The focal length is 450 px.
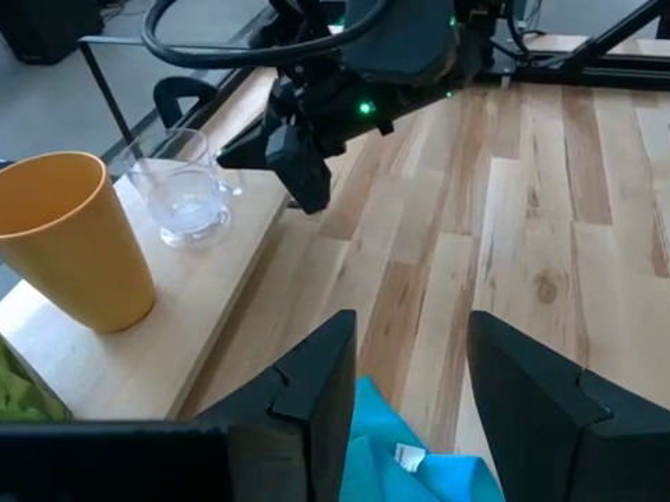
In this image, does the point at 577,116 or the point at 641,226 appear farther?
the point at 577,116

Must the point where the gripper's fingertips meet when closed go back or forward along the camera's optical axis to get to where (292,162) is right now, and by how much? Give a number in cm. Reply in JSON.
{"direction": "forward", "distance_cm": 19.4}

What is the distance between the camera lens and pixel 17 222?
12.92 inches

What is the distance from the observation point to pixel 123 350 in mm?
366

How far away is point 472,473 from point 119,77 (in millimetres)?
3300

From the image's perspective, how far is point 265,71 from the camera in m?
0.790

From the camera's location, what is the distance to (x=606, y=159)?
0.535m

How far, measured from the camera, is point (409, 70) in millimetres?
266

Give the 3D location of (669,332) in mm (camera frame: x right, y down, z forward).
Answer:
(291, 71, 364)

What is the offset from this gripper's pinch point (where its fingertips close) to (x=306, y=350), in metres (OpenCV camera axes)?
(-0.026, -0.002, -0.025)

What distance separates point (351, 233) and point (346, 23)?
0.805 ft

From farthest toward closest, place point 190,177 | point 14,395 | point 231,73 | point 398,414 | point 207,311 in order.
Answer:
1. point 231,73
2. point 190,177
3. point 207,311
4. point 398,414
5. point 14,395

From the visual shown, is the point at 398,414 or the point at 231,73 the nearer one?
the point at 398,414

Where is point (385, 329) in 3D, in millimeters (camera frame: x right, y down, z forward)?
(46, 71, 403)

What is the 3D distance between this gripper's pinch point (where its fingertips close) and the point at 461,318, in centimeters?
31.1

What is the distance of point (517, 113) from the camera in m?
0.626

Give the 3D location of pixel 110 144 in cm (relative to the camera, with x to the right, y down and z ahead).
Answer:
(-114.5, -54.9, 243.9)

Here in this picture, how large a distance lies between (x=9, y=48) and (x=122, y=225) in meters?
4.067

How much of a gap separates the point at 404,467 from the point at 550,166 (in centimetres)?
40.8

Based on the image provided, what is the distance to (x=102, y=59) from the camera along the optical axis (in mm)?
3194

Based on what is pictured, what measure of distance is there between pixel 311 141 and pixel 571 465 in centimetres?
29.7

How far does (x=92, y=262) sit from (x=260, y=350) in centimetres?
15.3

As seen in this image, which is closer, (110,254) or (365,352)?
(110,254)

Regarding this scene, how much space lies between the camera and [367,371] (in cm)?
37.8

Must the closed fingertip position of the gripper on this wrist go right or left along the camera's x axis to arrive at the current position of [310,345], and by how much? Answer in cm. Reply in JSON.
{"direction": "left", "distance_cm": 2.5}

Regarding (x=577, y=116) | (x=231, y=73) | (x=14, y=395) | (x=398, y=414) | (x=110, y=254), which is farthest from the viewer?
(x=231, y=73)

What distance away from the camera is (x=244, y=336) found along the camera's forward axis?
417 millimetres
